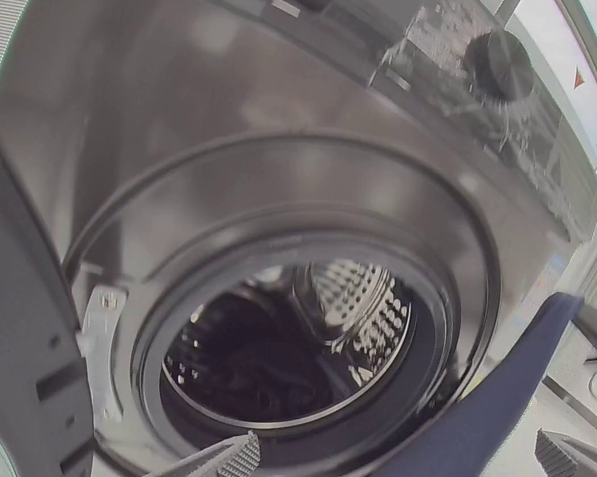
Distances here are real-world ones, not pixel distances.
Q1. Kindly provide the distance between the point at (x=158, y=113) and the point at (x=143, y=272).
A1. 3.8 inches

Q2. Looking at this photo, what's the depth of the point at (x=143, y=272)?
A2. 7.6 inches

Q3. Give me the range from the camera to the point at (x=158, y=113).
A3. 6.3 inches

